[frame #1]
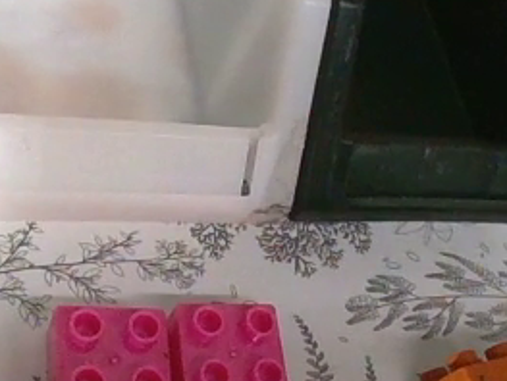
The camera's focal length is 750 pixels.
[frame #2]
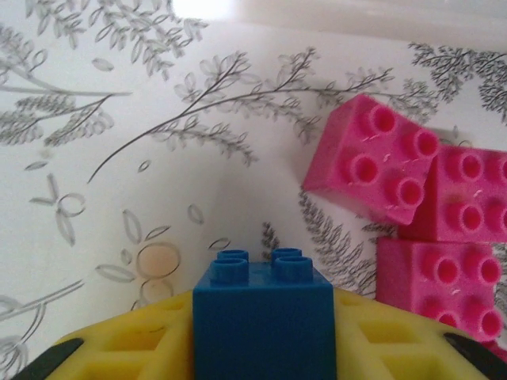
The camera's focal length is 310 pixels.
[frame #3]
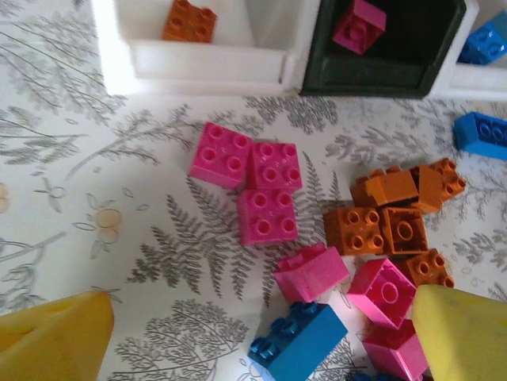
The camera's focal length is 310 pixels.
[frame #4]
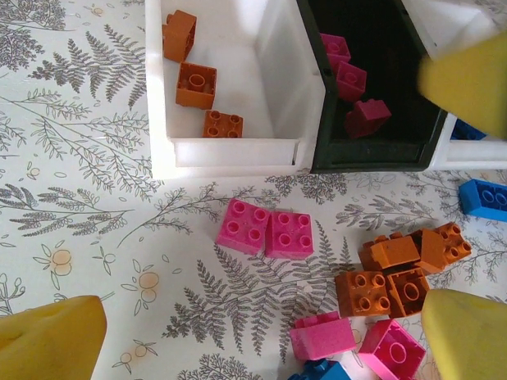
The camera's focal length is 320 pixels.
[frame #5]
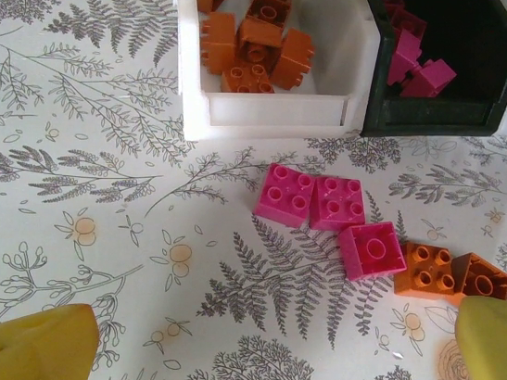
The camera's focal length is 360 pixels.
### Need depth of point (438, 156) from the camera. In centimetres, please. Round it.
Approx. 29 centimeters.

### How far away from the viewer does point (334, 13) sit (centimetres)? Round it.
Approx. 25 centimeters.

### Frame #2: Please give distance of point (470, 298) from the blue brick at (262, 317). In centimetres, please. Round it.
Approx. 7 centimeters.

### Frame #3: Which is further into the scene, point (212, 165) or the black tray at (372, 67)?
The black tray at (372, 67).

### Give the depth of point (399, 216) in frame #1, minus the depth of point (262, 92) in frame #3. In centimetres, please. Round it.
6 centimeters.

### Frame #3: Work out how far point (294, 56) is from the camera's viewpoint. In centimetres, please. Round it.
Approx. 19 centimeters.

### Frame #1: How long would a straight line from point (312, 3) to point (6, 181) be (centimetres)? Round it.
Approx. 10 centimeters.

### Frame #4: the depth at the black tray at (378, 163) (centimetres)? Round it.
Approx. 27 centimeters.

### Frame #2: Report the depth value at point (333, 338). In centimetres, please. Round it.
Approx. 7 centimeters.

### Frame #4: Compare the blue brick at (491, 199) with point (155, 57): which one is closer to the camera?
Point (155, 57).

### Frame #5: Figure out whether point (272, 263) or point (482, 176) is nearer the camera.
Point (272, 263).

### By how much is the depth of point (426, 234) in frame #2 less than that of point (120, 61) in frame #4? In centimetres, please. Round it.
19 centimeters.

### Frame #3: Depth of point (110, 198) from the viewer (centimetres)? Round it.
Approx. 18 centimeters.

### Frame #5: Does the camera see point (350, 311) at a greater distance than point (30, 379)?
Yes.

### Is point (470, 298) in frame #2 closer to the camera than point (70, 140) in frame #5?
Yes.

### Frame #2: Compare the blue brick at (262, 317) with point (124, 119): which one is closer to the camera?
The blue brick at (262, 317).

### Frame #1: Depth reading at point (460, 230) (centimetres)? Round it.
Approx. 30 centimeters.

